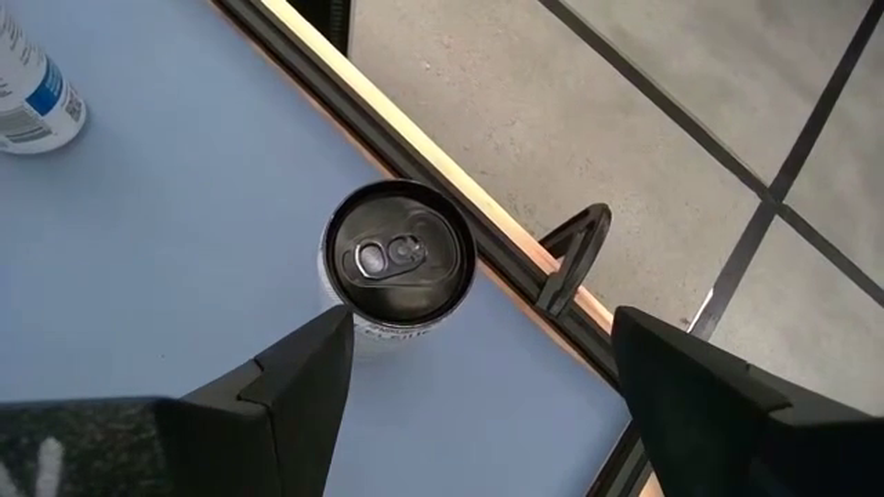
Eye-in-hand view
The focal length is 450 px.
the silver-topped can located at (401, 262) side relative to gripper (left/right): Left
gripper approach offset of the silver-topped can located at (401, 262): 1.9 inches
